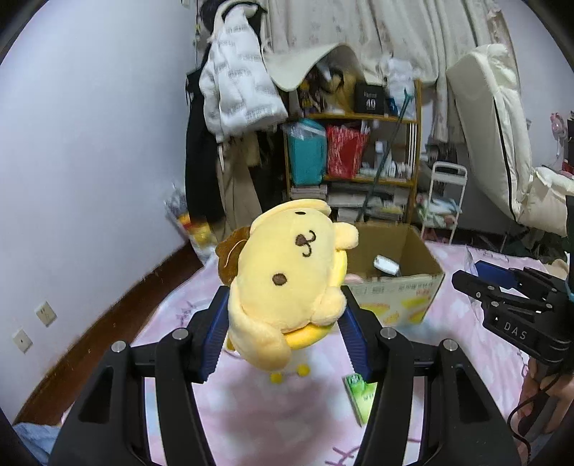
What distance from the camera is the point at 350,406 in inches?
8.03

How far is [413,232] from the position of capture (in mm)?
340

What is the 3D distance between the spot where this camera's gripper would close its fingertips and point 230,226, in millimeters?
1114

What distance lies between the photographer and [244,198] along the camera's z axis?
1150 mm

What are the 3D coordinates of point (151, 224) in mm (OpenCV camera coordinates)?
(-696, -45, 1017)

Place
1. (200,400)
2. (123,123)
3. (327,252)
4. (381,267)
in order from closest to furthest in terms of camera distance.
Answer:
(327,252), (200,400), (381,267), (123,123)

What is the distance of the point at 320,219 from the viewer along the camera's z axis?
12.7 cm

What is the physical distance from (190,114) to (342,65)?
0.805 meters

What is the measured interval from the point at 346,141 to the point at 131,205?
3.567ft

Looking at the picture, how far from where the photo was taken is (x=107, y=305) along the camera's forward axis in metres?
0.793

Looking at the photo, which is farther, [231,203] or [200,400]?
[231,203]

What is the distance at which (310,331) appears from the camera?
95mm

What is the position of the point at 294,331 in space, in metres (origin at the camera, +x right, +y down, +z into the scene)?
(0.005, 0.046, 0.096)

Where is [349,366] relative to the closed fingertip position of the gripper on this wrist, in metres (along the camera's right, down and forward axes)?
(0.091, 0.149, 0.126)

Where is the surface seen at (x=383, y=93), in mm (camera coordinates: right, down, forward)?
(478, -677, 830)

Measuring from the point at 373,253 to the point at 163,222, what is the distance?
1.086m

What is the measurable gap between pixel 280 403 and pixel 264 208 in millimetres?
1068

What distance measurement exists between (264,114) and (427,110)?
3.280ft

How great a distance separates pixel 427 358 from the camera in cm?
5.8

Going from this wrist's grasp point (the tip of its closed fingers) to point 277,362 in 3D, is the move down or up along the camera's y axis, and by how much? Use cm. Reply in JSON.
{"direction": "down", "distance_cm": 2.3}

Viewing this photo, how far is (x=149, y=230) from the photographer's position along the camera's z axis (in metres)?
1.008

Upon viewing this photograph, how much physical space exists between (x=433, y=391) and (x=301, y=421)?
228mm

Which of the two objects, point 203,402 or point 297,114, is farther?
point 297,114

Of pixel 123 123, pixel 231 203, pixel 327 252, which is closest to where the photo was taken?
pixel 327 252

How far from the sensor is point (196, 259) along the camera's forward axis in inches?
52.15

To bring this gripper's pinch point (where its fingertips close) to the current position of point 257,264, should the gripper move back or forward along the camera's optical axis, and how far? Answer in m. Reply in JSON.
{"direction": "back", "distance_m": 0.024}

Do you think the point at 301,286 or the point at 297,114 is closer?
the point at 301,286
